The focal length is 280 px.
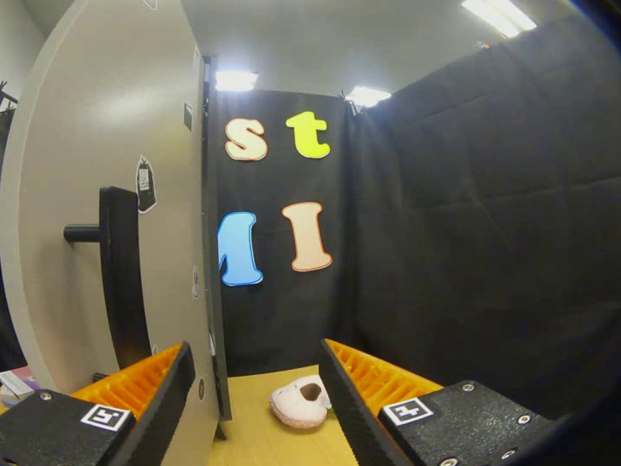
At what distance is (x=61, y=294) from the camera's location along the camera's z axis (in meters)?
0.091

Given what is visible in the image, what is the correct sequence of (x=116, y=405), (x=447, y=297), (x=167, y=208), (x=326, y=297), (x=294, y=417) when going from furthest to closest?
1. (x=326, y=297)
2. (x=447, y=297)
3. (x=294, y=417)
4. (x=167, y=208)
5. (x=116, y=405)

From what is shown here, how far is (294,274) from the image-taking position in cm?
96.8

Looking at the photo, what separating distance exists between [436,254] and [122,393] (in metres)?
0.897

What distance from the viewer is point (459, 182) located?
77.9cm

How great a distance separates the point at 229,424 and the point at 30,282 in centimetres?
72.5

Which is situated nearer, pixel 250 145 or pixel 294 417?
pixel 294 417

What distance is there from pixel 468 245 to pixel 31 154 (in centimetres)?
91.4

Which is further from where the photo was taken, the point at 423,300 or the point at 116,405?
the point at 423,300

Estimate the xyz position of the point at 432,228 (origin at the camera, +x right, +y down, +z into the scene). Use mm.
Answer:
(406, -13, 852)

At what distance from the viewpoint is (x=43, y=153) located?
0.078 metres

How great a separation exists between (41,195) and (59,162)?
0.026m

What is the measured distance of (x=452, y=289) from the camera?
77.0 cm

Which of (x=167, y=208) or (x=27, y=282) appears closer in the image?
(x=27, y=282)

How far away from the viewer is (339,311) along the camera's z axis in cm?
100.8

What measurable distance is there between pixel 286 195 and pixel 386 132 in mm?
498

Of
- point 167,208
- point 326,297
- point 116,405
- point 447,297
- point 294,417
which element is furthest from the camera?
point 326,297

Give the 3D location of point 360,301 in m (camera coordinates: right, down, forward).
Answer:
(0.198, 0.292, 1.010)

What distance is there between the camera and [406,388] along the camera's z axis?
0.296ft

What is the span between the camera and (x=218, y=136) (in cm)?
95.6

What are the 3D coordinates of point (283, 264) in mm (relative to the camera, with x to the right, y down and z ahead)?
(-92, 126, 958)

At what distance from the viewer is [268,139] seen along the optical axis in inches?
40.69

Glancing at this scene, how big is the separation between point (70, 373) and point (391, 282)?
954 millimetres
